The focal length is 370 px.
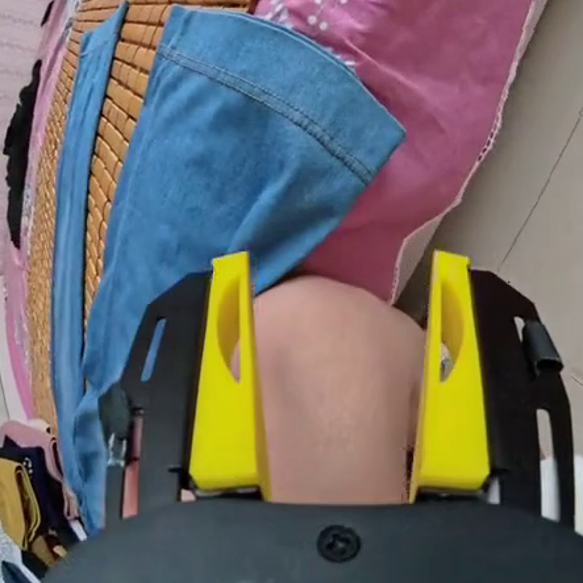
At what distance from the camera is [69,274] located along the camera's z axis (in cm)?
53.7

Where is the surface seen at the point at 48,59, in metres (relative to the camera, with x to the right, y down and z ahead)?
(-0.827, -0.715, 0.926)

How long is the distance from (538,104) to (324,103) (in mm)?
528

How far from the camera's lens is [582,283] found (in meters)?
0.47

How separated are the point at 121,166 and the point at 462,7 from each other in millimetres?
332

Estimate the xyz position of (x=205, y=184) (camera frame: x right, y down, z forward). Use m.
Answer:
(-0.058, -0.070, 0.239)

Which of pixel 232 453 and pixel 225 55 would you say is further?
pixel 225 55

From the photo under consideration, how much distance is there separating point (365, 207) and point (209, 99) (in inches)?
5.37

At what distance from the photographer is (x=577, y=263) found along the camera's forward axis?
0.47 metres

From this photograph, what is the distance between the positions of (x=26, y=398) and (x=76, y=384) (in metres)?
1.18

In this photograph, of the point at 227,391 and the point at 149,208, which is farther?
the point at 149,208

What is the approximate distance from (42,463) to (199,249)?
3.266ft

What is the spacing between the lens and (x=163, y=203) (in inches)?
10.78

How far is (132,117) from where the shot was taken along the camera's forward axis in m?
0.34

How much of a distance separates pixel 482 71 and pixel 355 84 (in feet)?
0.60

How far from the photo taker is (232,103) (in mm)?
210

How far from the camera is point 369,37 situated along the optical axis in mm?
189

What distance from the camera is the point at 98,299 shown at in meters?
0.39

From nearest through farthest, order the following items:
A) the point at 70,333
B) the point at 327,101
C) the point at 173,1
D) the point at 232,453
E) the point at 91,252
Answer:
the point at 232,453 → the point at 327,101 → the point at 173,1 → the point at 91,252 → the point at 70,333

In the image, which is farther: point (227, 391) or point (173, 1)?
point (173, 1)

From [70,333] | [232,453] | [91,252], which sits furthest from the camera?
[70,333]

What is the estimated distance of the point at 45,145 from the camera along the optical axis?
774 mm

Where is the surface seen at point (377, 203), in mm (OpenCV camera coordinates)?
(66, -68, 276)
